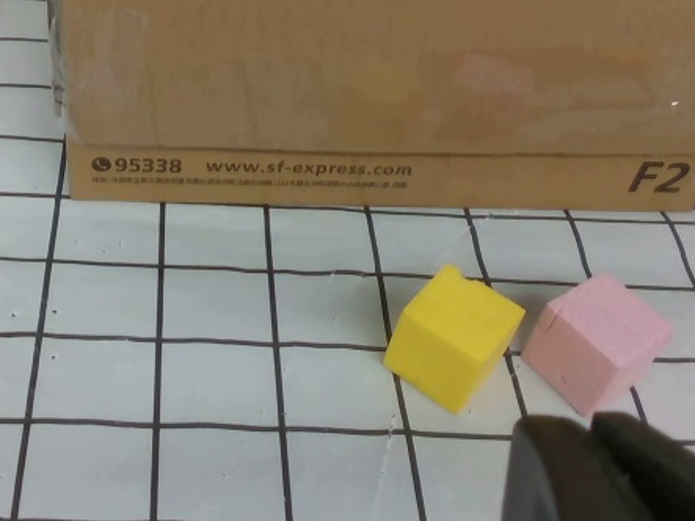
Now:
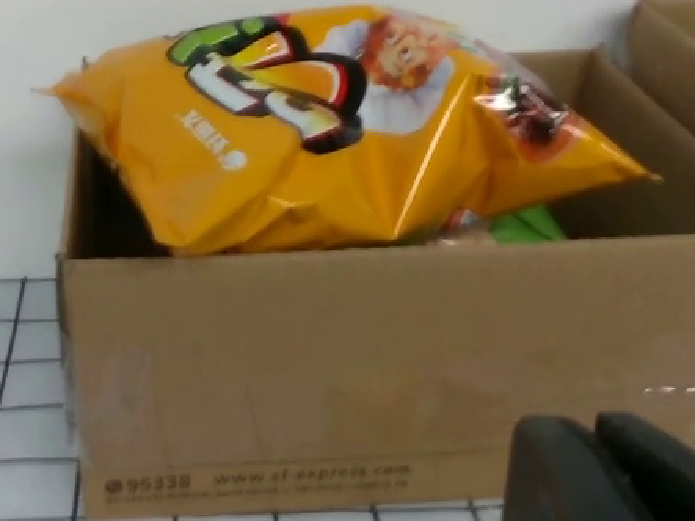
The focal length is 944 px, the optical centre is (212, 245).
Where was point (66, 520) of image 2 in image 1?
[50, 196]
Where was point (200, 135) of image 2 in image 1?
out of view
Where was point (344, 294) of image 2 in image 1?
out of view
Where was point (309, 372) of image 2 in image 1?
[320, 54]
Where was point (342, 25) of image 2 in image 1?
out of view
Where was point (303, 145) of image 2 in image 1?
out of view
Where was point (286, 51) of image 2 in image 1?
out of view
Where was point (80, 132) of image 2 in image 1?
out of view
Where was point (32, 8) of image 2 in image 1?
out of view
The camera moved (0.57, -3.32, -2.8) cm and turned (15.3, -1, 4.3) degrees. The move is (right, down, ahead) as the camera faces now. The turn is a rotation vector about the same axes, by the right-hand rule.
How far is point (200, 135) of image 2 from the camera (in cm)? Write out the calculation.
Match in image 1: out of view, so can't triangulate
Depth: about 39.5 cm
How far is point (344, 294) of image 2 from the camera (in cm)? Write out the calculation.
Match in image 1: out of view, so can't triangulate
Depth: about 39.7 cm
